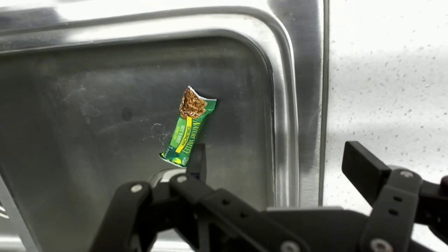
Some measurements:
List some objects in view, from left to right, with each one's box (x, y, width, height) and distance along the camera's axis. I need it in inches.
stainless steel sink: [0, 0, 323, 252], 16.4 in
green granola bar: [160, 86, 56, 81], 15.3 in

